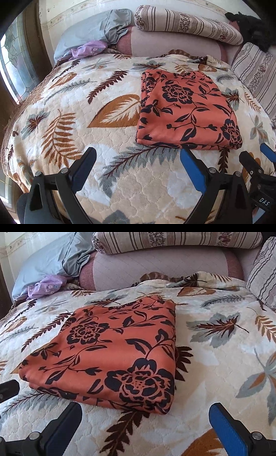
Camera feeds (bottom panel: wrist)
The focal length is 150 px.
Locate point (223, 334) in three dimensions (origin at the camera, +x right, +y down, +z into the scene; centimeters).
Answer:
(17.8, -2.2, 28.5)

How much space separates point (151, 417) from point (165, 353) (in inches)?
3.17

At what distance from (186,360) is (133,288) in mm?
438

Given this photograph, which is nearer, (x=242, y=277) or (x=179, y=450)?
(x=179, y=450)

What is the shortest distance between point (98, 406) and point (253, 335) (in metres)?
0.337

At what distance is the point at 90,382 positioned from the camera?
0.169m

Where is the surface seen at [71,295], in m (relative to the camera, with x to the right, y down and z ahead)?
(-0.305, -0.225, 0.633)

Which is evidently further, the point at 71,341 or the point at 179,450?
the point at 71,341

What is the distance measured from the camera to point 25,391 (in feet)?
0.700

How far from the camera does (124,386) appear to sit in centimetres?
16.0

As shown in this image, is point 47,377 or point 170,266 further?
point 170,266

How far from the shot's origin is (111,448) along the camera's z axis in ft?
0.452

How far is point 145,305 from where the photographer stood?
0.334 metres

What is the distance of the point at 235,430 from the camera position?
0.063 m

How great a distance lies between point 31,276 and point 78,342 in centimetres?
80.1

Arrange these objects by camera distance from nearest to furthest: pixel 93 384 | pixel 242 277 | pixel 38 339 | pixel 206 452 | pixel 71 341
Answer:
pixel 206 452, pixel 93 384, pixel 71 341, pixel 38 339, pixel 242 277

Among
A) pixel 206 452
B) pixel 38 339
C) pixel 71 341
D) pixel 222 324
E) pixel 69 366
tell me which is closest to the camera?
pixel 206 452

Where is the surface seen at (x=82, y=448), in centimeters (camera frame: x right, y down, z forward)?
(-6.6, 11.8, 13.7)

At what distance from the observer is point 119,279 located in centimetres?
64.2

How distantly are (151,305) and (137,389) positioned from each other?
0.709 ft

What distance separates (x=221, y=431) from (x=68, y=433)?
0.100 metres

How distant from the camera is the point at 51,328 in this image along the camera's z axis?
0.409 metres

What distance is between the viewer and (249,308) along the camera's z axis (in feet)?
1.122
